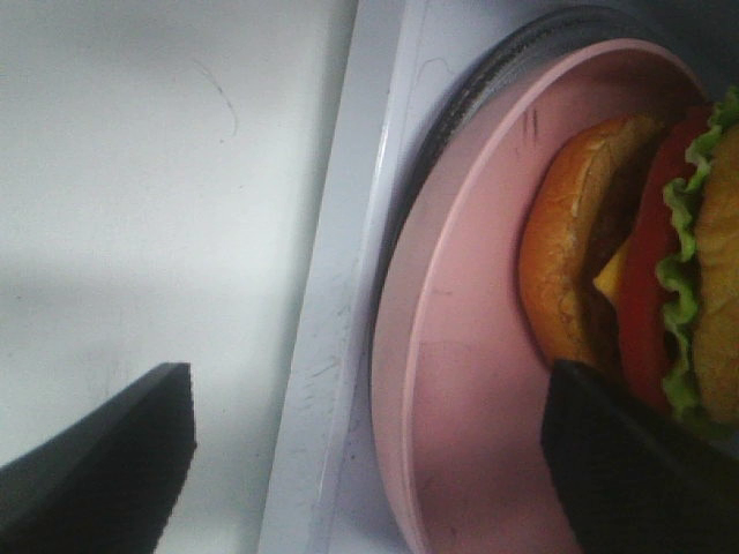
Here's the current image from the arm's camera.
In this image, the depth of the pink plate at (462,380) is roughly 19.7cm.
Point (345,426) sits 17.7cm from the camera.
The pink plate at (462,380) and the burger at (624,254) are 6.7cm apart.
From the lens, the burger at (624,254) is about 16.9cm away.
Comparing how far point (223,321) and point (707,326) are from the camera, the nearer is point (707,326).
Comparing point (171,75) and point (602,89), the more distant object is point (602,89).
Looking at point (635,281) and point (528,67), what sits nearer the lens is point (635,281).
